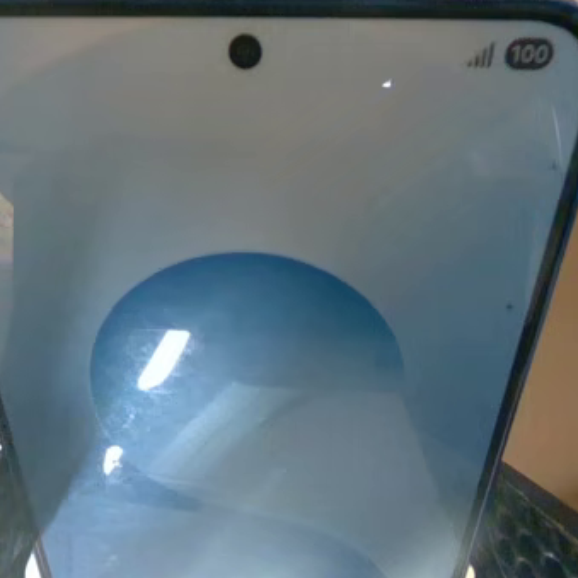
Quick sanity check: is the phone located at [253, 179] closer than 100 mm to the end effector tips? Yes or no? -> Yes.
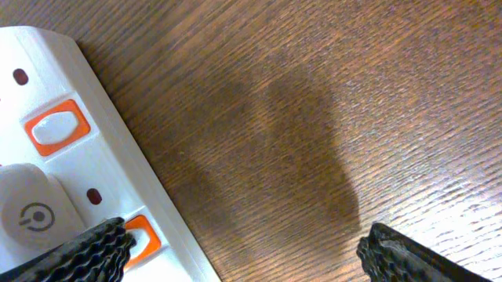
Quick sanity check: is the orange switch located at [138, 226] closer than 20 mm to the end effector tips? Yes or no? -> No.
